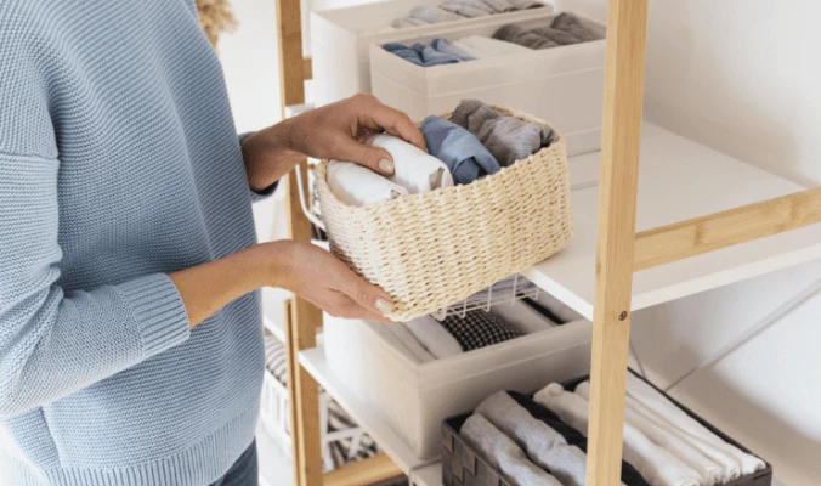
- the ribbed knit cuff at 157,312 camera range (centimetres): 171.1
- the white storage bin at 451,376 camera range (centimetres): 215.1
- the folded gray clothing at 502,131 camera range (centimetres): 179.6
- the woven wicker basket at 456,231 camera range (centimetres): 171.5
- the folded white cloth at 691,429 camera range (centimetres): 200.7
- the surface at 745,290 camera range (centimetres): 214.1
